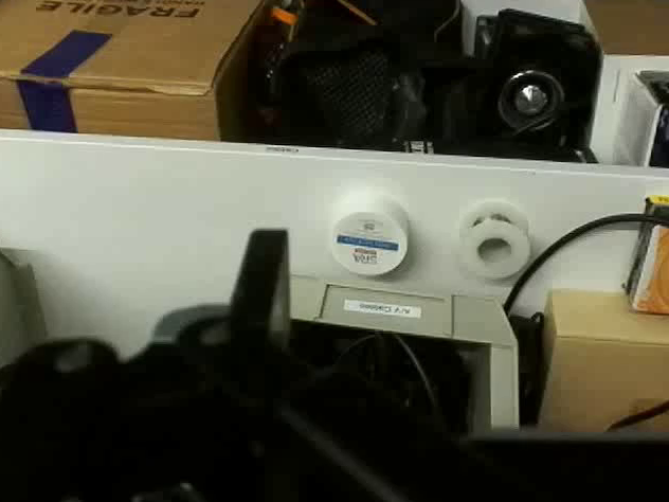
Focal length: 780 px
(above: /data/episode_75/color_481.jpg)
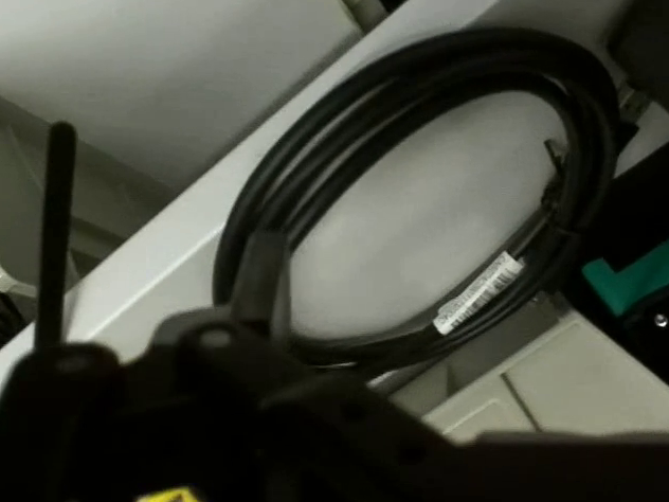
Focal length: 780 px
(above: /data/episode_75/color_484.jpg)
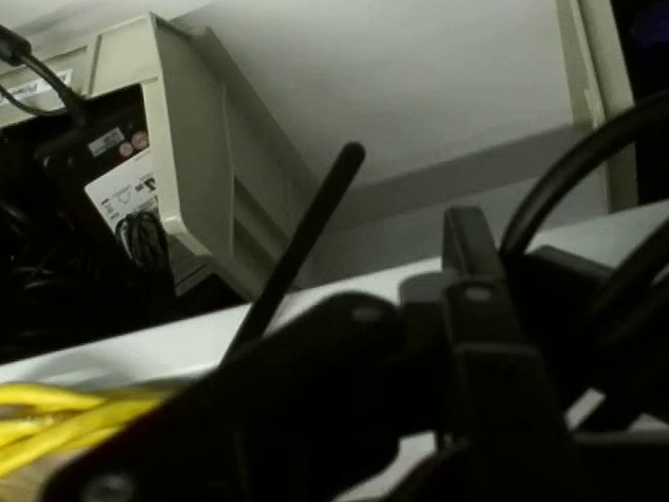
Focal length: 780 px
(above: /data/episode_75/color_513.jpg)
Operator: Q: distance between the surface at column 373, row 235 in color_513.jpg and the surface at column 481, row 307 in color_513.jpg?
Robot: 59.2 cm
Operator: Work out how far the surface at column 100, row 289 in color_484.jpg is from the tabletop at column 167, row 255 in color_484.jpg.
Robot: 2.4 cm
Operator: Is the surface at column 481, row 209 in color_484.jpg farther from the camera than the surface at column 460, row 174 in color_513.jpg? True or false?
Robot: False
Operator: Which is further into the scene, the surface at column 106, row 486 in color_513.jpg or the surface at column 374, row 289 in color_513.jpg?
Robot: The surface at column 374, row 289 in color_513.jpg
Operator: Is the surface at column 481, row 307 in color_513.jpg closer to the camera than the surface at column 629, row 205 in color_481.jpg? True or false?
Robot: True
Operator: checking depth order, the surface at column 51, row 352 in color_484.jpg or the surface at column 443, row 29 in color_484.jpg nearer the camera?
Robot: The surface at column 51, row 352 in color_484.jpg
